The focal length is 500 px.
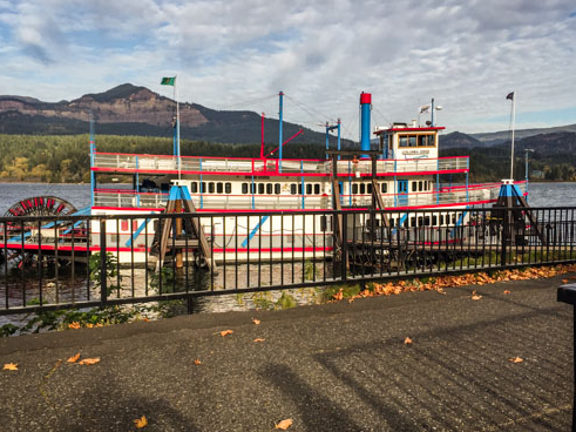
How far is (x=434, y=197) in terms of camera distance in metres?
30.2

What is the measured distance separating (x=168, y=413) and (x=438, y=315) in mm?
3412

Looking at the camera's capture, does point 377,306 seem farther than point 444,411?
Yes

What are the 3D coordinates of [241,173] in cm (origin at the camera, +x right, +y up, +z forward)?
(-274, 251, 2902)

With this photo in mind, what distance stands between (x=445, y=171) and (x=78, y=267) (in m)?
23.8

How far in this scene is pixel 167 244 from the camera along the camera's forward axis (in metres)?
25.5

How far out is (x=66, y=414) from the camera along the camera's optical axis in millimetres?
3306

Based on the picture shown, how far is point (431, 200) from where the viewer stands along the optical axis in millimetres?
30144

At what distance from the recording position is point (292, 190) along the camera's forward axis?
31.3 meters

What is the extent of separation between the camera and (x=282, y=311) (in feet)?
19.3

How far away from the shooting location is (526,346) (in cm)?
450

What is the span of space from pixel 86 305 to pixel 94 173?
26707mm

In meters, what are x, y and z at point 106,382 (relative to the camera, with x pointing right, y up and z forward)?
(-1.39, -1.27, 3.83)

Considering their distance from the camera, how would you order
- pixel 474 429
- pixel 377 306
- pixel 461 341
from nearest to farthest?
pixel 474 429
pixel 461 341
pixel 377 306

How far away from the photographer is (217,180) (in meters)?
30.1

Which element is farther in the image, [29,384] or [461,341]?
[461,341]

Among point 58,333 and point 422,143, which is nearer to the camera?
point 58,333

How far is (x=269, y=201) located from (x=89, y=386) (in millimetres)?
25524

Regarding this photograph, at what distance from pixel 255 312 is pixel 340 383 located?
228 centimetres

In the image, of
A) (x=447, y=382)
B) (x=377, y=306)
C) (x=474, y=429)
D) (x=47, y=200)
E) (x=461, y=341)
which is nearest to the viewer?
(x=474, y=429)

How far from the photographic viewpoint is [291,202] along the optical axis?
1153 inches

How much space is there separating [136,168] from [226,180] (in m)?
5.27

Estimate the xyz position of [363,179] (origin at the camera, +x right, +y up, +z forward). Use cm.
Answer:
(475, 234, 3122)
